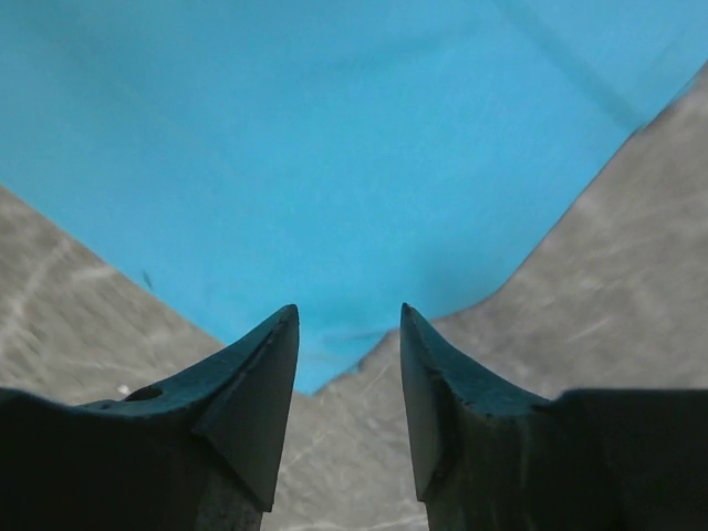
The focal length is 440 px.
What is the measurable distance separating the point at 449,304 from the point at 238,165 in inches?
5.88

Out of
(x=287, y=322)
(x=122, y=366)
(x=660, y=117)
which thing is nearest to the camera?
(x=287, y=322)

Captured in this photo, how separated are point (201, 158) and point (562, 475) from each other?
0.26 m

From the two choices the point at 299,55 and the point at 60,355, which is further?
the point at 60,355

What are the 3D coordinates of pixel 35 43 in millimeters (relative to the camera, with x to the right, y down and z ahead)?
(-186, -125, 245)

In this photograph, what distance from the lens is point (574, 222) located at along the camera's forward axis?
0.810ft

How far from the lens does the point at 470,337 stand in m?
0.27

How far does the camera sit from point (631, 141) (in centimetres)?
23.4

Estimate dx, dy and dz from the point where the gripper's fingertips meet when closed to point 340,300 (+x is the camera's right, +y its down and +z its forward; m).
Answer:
(-0.008, 0.004, 0.118)

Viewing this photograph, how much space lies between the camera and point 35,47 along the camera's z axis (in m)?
0.24

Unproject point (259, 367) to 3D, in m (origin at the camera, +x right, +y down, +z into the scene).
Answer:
(-0.023, 0.023, 0.097)

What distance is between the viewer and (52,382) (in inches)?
11.73

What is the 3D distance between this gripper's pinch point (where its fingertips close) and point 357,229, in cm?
11.3

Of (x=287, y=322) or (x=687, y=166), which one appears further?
(x=687, y=166)

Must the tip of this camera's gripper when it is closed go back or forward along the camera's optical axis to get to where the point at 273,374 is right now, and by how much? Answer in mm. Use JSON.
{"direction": "back", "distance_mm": 38}

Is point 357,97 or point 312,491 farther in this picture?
point 312,491

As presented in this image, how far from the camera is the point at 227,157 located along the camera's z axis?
25.2 centimetres

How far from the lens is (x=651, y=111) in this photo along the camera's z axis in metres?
0.23

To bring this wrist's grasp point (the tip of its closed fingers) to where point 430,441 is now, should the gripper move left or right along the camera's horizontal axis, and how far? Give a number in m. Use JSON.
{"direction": "right", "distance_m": 0.018}

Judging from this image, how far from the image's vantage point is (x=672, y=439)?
0.03 m

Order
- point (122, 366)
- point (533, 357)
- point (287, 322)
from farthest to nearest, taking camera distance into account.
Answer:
point (122, 366) → point (533, 357) → point (287, 322)

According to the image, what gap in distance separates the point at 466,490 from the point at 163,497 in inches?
1.69

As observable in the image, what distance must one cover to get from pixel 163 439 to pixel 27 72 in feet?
0.96

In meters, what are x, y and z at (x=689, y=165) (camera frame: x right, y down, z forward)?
(0.179, -0.053, 0.235)

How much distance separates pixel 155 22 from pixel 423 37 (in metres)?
0.15

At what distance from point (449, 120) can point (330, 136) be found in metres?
0.07

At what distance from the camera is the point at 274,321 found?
12.8 centimetres
